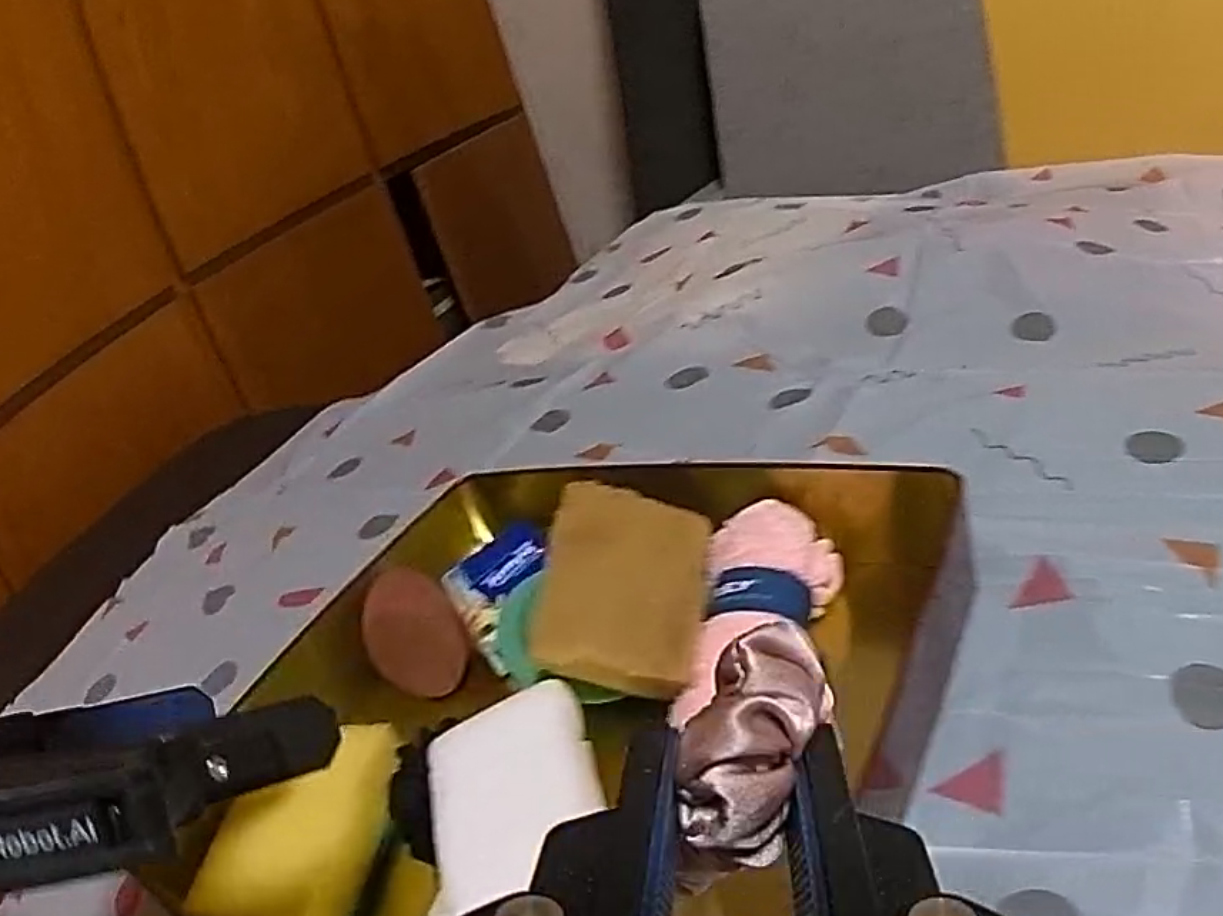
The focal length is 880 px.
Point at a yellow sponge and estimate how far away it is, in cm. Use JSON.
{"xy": [286, 868], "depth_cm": 28.6}
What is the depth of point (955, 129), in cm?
93.1
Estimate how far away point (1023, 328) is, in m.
0.567
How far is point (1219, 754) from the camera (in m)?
0.259
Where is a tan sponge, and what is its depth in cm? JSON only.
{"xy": [627, 585], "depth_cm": 31.3}
